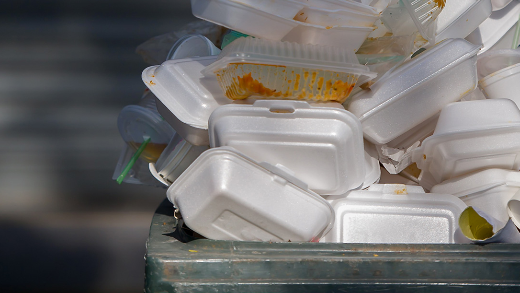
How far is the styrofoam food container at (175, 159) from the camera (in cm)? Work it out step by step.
Opposite edges: (164, 186), (206, 146)
True size ~ 7.0 cm
Size in pixels = sqrt((206 - 164)**2 + (186 - 146)**2) = 58 px
Focal length ~ 2910 px
Depth = focal length * true size / size in pixels = 2910 * 7.0 / 58 = 351.2 cm
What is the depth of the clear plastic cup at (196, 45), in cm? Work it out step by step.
Opposite edges: (167, 55), (220, 49)
True size ~ 6.7 cm
Size in pixels = sqrt((220 - 167)**2 + (55 - 49)**2) = 53 px
Depth = focal length * true size / size in pixels = 2910 * 6.7 / 53 = 367.9 cm
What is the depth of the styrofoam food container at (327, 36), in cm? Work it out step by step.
Opposite edges: (286, 34), (365, 39)
True size ~ 9.3 cm
Size in pixels = sqrt((365 - 286)**2 + (39 - 34)**2) = 79 px
Depth = focal length * true size / size in pixels = 2910 * 9.3 / 79 = 342.6 cm
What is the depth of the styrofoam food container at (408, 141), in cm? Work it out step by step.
Opposite edges: (377, 148), (439, 115)
True size ~ 8.4 cm
Size in pixels = sqrt((439 - 377)**2 + (148 - 115)**2) = 70 px
Depth = focal length * true size / size in pixels = 2910 * 8.4 / 70 = 349.2 cm
